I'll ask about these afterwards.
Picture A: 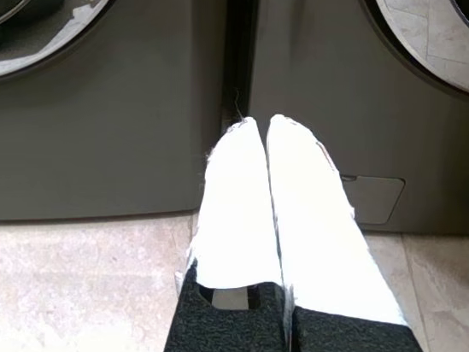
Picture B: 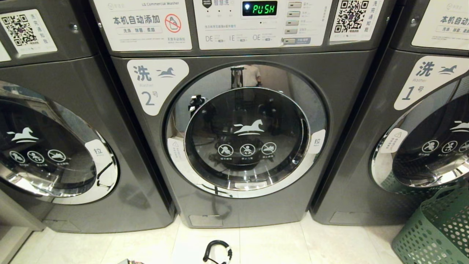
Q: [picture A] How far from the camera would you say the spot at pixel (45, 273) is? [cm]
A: 81
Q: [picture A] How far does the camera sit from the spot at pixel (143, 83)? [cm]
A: 66
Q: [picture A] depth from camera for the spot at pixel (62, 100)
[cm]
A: 66
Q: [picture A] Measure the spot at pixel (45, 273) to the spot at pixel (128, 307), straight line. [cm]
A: 14
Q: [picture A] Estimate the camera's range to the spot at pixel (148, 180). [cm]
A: 80
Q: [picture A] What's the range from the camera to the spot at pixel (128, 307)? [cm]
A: 78
